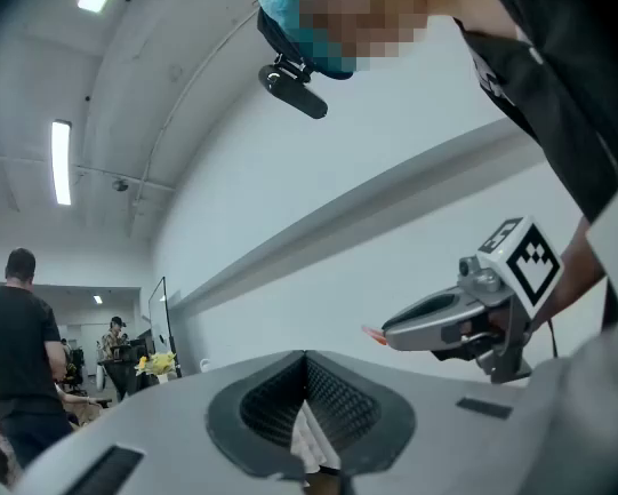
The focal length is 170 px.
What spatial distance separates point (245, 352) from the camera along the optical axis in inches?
41.09

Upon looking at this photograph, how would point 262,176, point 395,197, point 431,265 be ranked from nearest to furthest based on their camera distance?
1. point 431,265
2. point 395,197
3. point 262,176

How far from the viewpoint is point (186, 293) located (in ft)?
4.268

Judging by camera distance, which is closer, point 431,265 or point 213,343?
point 431,265

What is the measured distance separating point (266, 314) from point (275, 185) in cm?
72.7

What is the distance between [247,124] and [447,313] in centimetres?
150.6

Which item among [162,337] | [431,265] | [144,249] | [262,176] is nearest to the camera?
[431,265]

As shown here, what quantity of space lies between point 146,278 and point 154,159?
87.24 inches

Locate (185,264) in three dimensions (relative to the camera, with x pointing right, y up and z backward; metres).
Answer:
(-1.139, -0.141, -1.374)

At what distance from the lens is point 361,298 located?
0.690m

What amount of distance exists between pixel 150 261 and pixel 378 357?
389.5 centimetres

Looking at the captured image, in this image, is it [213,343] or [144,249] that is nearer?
[213,343]

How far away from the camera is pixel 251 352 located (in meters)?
1.004

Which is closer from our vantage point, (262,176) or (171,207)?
(262,176)

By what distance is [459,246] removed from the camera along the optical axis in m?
0.520

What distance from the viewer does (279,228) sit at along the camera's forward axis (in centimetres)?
76.3

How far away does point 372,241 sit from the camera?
0.697 metres

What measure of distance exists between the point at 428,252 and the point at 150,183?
2842 millimetres

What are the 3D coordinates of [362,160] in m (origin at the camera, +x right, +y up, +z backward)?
(0.198, 0.323, -0.598)

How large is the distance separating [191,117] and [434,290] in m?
2.322

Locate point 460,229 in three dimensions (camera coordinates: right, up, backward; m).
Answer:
(0.558, 0.078, -0.524)

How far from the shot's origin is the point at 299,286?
0.857 metres

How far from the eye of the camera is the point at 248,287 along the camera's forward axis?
3.526 ft
